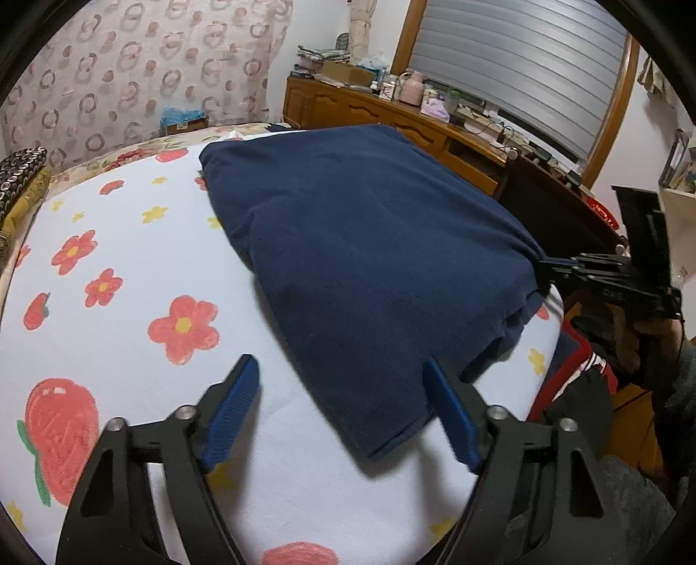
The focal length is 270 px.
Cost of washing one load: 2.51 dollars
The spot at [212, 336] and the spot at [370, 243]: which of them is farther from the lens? The spot at [370, 243].
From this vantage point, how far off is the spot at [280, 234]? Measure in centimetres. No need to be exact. Approximately 16 cm.
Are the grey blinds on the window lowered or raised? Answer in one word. Lowered
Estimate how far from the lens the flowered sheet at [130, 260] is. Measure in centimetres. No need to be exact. Approximately 15 cm.
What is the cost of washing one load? 2.51 dollars
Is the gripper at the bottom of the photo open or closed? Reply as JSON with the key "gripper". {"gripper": "open"}
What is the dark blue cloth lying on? It is lying on a white sheet printed with flowers and fruit.
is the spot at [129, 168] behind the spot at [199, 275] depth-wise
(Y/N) Y.
